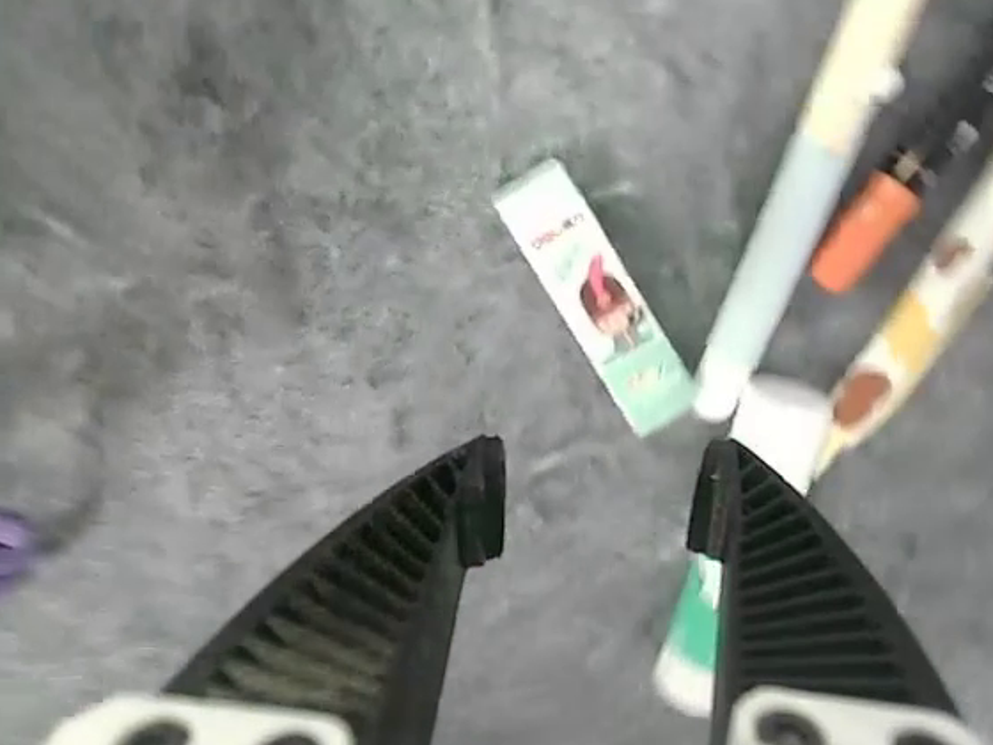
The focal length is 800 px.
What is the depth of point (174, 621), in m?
0.203
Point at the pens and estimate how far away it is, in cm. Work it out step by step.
Position in the image: (844, 105)
Opposite edges: (787, 144), (850, 169)
Apparent size = sqrt((850 - 787)^2 + (169 - 144)^2) = 68 px
True size ≈ 1.5 cm
Depth = focal length * true size / apparent size = 800 * 1.5 / 68 = 17.6 cm
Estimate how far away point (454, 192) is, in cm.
17.9
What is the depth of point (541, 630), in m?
0.209
